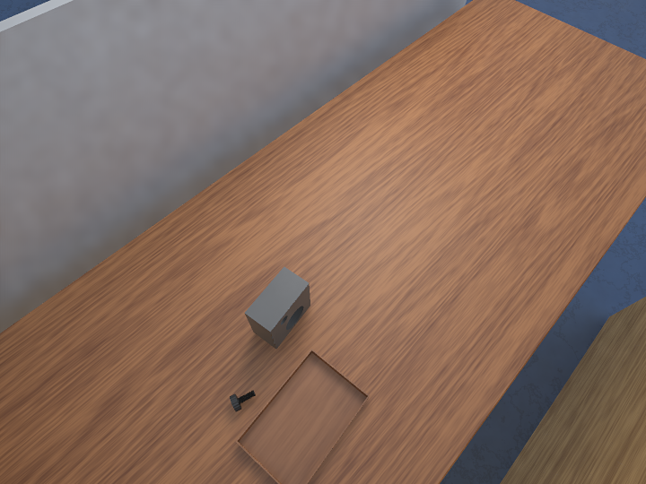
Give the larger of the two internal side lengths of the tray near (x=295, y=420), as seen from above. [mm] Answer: approx. 164 millimeters
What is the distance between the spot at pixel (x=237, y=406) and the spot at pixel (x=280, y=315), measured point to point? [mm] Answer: approx. 147 millimeters
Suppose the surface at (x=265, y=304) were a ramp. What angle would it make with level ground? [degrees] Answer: approx. 0 deg
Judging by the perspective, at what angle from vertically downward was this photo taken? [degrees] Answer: approx. 30 deg
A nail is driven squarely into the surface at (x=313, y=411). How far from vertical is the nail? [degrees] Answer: approx. 0 deg
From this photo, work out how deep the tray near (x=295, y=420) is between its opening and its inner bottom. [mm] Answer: approx. 14 millimeters
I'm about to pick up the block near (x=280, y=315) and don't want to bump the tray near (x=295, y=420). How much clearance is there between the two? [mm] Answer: approx. 46 millimeters
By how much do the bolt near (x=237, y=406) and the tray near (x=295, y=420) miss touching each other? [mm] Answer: approx. 21 millimeters
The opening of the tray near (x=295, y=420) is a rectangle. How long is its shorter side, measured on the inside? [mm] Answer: approx. 107 millimeters
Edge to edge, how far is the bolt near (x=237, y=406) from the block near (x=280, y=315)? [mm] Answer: approx. 71 millimeters
